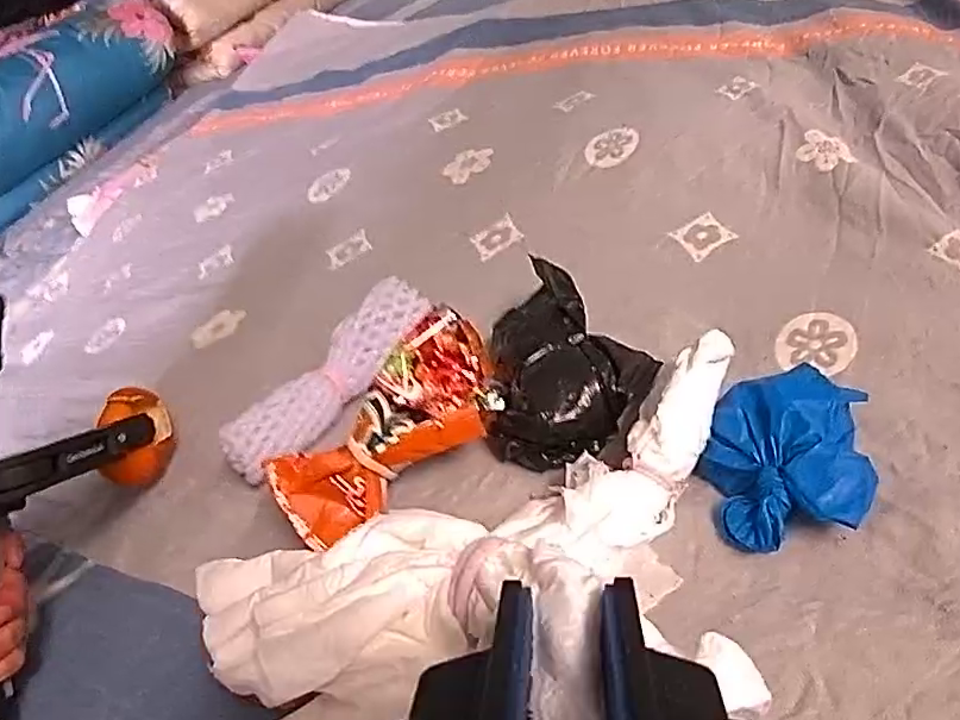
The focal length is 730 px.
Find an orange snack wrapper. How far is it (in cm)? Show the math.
Pixel: (432, 398)
Opposite edges: (293, 524), (485, 346)
Size in the image = √((485 - 293)² + (524 - 346)²) = 262 px
Actual size ≈ 12.5 cm
Depth = focal length × actual size / size in the image = 730 × 12.5 / 262 = 34.8 cm
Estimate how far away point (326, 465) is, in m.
0.322
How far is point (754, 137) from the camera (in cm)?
49.5
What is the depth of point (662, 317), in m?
0.405
